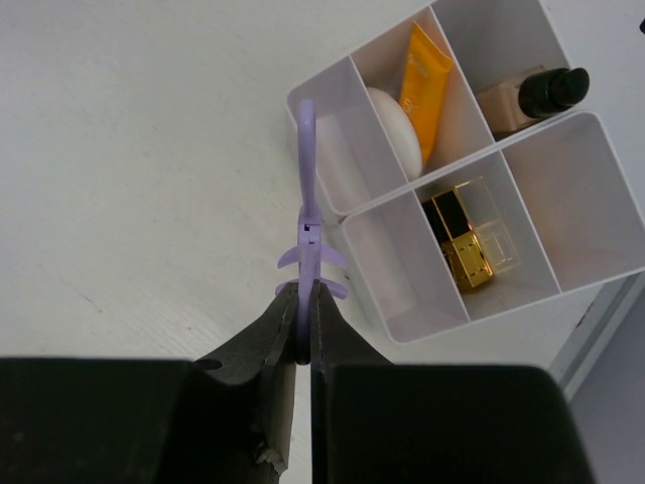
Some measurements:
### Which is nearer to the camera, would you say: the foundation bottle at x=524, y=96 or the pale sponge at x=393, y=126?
The foundation bottle.

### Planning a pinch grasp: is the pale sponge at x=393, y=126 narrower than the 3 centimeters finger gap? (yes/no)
Yes.

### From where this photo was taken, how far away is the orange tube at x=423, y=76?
0.244 meters.

